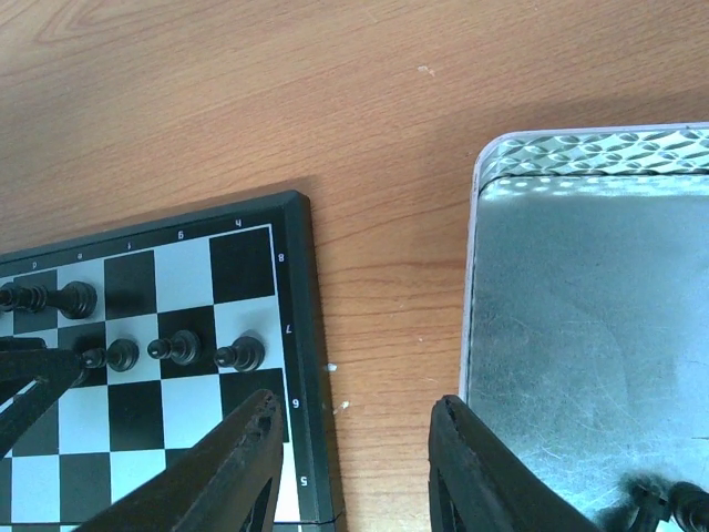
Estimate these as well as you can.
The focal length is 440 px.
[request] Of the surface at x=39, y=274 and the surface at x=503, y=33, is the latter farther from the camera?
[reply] No
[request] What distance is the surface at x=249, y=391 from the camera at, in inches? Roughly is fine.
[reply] Approximately 8 in.
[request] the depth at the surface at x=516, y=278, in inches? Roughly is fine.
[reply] Its depth is about 7 in.
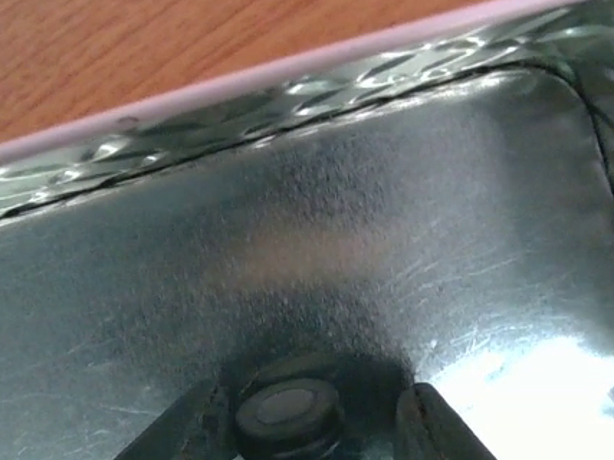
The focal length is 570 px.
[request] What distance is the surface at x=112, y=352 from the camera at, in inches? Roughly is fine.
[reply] Approximately 4 in.
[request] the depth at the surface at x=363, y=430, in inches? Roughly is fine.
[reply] Its depth is about 4 in.
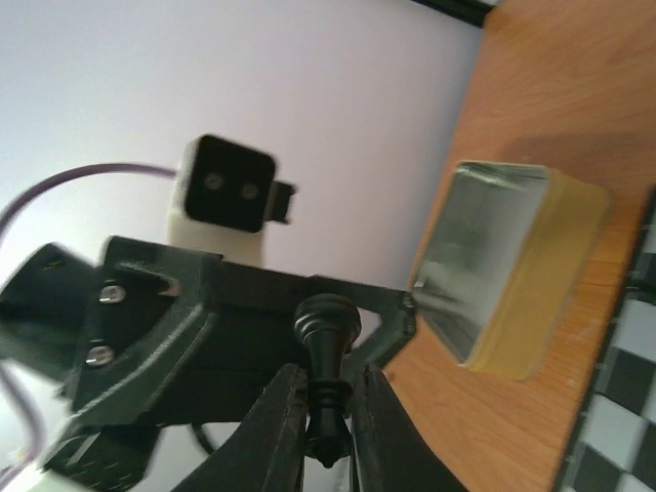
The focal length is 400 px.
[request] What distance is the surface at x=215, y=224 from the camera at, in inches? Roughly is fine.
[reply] Approximately 8 in.
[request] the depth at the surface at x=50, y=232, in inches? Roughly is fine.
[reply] Its depth is about 25 in.
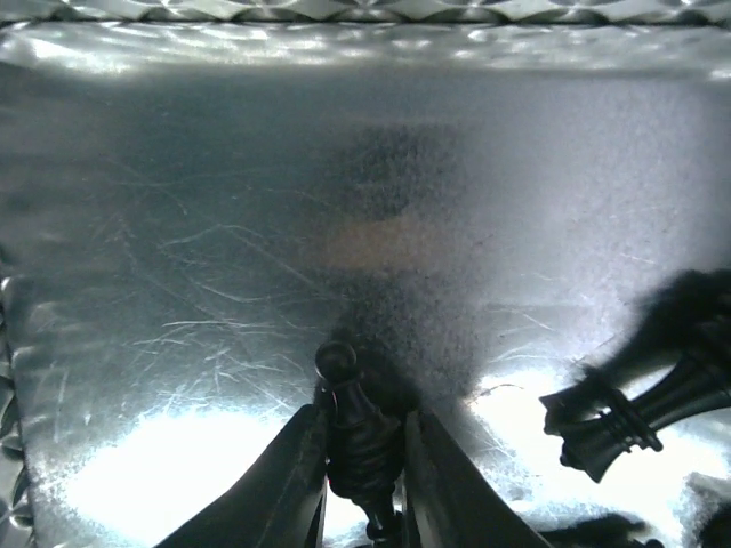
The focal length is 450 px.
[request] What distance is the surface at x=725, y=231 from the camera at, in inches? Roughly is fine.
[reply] Approximately 3 in.
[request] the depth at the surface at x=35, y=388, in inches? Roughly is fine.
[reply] Its depth is about 4 in.
